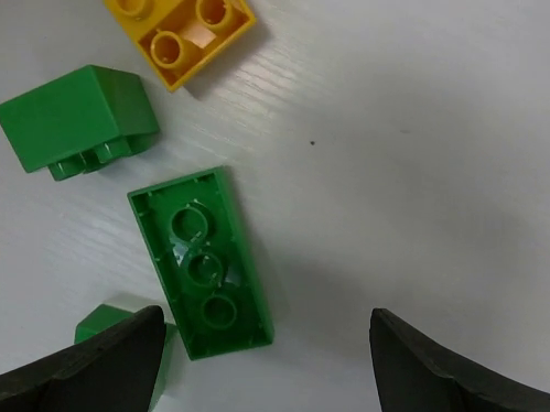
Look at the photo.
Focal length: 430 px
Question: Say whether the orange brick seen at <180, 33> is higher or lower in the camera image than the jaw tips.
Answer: Higher.

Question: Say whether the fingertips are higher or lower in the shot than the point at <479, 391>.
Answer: Higher.

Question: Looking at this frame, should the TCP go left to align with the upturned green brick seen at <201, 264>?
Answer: Yep.

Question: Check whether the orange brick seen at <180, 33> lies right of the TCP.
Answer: Nope.

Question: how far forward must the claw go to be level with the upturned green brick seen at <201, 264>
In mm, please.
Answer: 14 millimetres.

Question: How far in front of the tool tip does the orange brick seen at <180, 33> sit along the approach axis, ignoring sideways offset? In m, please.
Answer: 0.045 metres.

